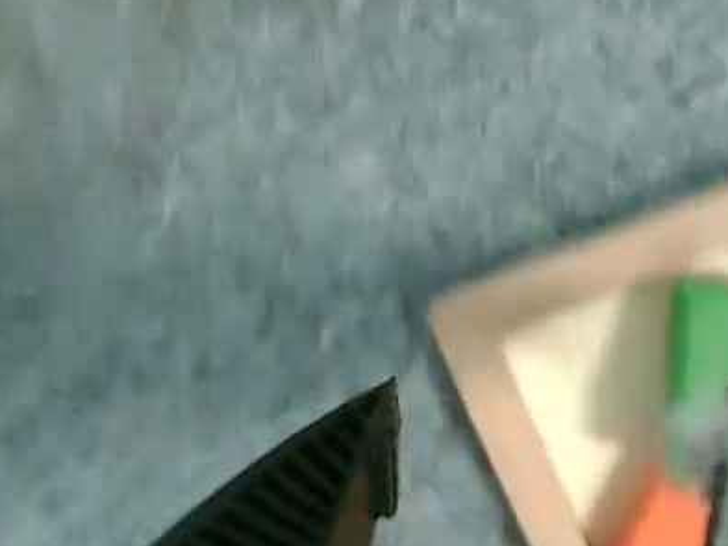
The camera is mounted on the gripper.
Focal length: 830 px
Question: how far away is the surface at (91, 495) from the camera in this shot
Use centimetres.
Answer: 17.8 centimetres

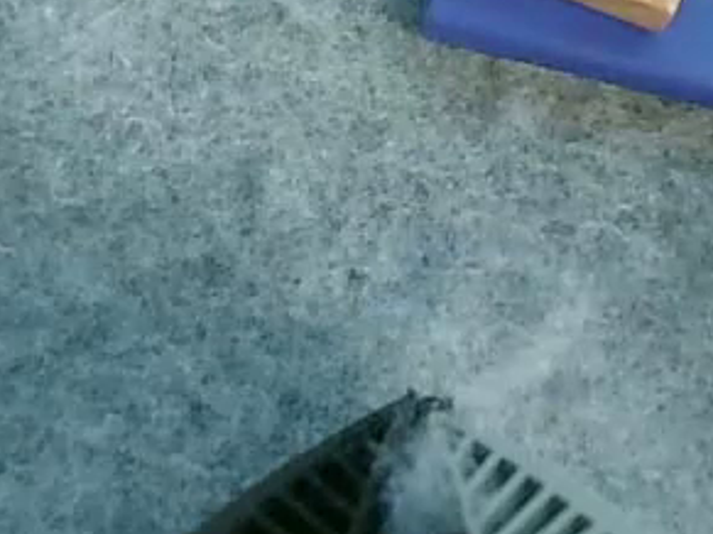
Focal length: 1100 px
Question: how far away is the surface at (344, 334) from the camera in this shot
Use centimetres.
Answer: 14.1 centimetres

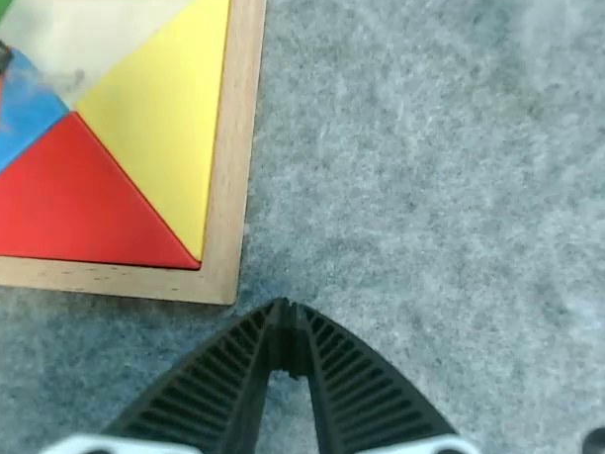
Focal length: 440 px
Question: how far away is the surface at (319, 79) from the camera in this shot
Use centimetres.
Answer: 14.9 centimetres

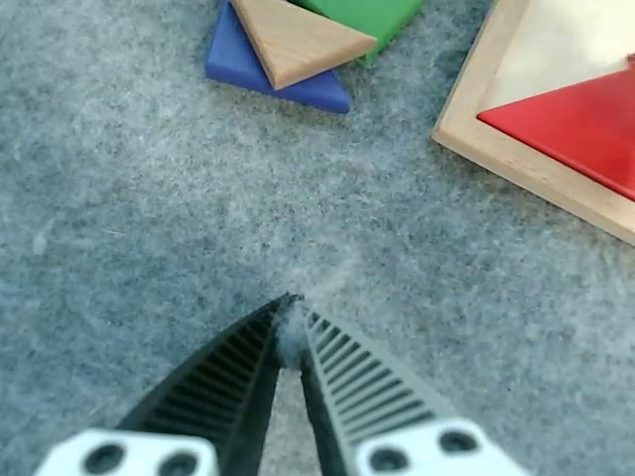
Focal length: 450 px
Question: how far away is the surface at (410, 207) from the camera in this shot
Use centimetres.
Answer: 14.6 centimetres

